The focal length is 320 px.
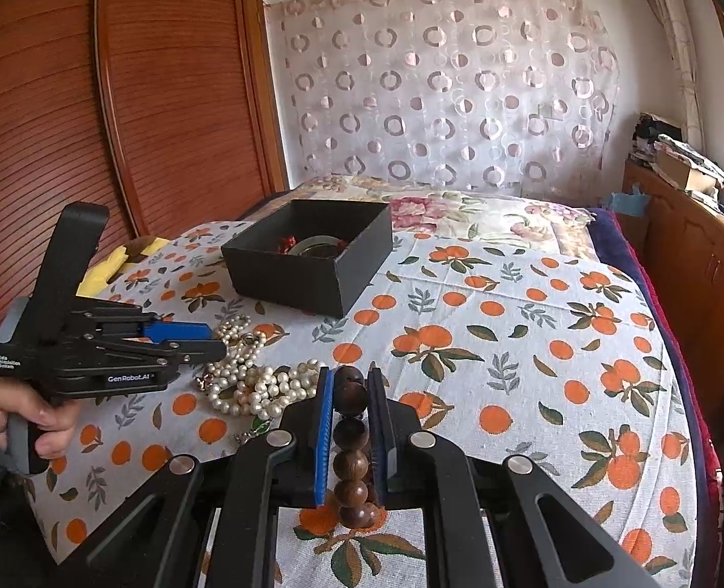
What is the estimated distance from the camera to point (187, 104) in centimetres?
86.6

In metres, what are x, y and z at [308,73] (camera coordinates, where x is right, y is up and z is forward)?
(-0.371, 1.591, 1.845)

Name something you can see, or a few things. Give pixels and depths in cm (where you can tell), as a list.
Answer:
- wooden wardrobe (70, 109)
- open black box (300, 278): 25.3 cm
- sheer curtain (454, 93): 163.9 cm
- dark wooden bead bracelet (350, 433)

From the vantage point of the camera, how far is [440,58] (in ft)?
5.00

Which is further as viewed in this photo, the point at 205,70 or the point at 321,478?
the point at 205,70

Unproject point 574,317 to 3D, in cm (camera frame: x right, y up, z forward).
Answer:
(18.9, -1.9, 23.2)

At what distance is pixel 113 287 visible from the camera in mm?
364

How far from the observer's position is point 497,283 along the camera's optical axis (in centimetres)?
28.4

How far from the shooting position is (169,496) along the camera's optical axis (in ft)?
0.16

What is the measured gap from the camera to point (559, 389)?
0.18m

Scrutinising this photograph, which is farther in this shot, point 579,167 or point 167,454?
point 579,167

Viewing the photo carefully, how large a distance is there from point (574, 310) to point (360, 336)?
0.20 m

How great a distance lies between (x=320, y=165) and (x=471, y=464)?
2436mm

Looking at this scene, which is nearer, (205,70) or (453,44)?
(205,70)

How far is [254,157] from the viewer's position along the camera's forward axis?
128.6cm

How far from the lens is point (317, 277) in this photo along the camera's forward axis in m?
0.24

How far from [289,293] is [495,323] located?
176 mm

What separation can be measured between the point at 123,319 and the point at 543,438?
11.87 inches
